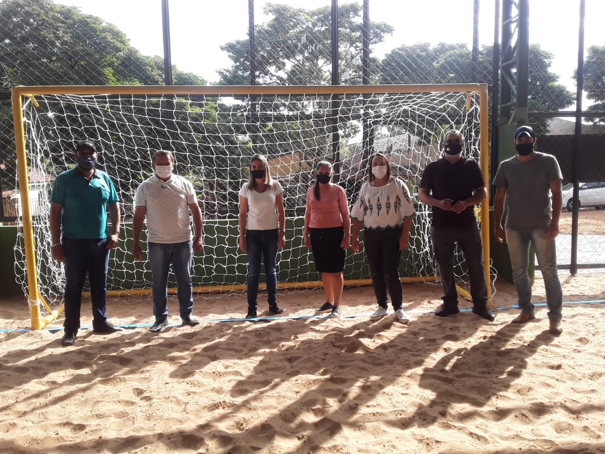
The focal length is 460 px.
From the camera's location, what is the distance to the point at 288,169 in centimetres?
530

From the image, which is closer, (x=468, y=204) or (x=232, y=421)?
(x=232, y=421)

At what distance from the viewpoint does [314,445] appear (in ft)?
6.72

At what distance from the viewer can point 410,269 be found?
5.51m

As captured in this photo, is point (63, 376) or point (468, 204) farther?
point (468, 204)

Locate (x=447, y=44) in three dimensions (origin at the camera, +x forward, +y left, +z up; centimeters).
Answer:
(570, -180, 226)

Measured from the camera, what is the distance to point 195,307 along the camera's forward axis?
15.3ft

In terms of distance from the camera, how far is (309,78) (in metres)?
5.54

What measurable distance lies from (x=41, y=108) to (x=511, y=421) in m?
5.17

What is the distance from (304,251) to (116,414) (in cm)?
328

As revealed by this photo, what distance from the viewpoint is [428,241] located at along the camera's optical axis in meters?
5.46

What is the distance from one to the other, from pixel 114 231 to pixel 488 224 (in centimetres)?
327

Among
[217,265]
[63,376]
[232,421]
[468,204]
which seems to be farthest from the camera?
[217,265]

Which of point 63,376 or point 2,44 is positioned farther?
point 2,44

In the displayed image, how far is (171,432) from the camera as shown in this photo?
7.11 feet

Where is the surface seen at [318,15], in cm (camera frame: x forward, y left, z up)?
(551, -19, 253)

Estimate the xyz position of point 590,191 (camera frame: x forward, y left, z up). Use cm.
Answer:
(750, -471, 58)

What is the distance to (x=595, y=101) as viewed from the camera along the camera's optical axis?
6.24 metres

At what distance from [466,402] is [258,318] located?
2008 mm

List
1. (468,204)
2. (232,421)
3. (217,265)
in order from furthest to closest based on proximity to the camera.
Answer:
1. (217,265)
2. (468,204)
3. (232,421)

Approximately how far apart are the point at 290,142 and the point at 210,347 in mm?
2757

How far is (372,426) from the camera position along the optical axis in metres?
2.20

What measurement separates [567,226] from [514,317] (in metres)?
6.79
